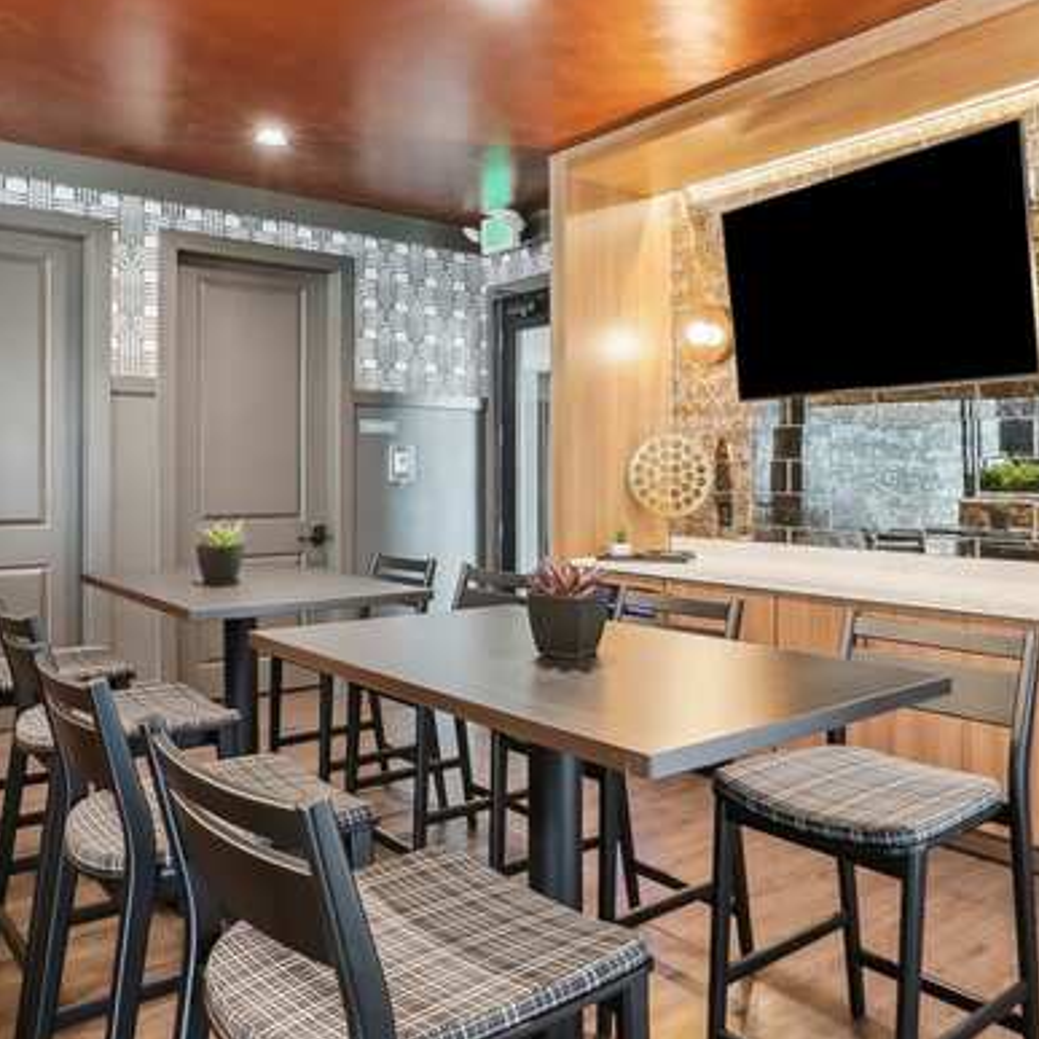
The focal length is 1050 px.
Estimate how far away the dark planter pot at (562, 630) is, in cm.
200.8
